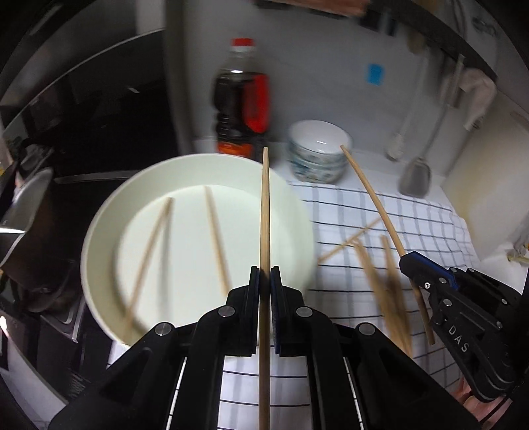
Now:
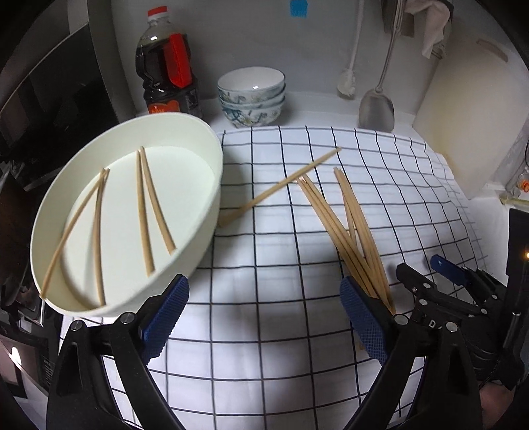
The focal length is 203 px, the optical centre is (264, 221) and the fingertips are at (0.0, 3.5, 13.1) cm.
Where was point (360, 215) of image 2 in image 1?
[397, 278]
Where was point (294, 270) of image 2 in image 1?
[345, 322]
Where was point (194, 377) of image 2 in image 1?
[248, 404]
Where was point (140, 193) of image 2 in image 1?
[215, 236]
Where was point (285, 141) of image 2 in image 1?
[343, 203]
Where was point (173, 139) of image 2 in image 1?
[245, 184]
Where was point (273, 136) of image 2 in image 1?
[334, 196]
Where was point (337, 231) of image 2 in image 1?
[380, 291]
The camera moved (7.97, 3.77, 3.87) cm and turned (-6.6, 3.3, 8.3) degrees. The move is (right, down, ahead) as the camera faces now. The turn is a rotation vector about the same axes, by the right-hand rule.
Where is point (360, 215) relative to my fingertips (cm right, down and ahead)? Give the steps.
Same point in image 1: (397, 278)
Lens distortion: too large to triangulate
Estimated depth ≈ 24.7 cm
Right of the camera ≈ 12.7 cm
Down from the camera ≈ -0.8 cm
Offset = (right, down, depth) - fingertips = (12.7, -0.8, 24.7) - (0.0, 3.5, 13.1) = (12.7, -4.3, 11.6) cm
Would the fingertips close on that exact spot? no
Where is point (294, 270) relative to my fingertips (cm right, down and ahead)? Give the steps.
Same point in image 1: (345, 322)
Lens distortion: too large to triangulate
Estimated depth ≈ 21.0 cm
Right of the camera ≈ 3.2 cm
Down from the camera ≈ 5.2 cm
Offset = (right, down, depth) - fingertips = (3.2, 5.2, 21.0) - (0.0, 3.5, 13.1) = (3.2, 1.7, 7.9) cm
Would the fingertips close on that exact spot? no
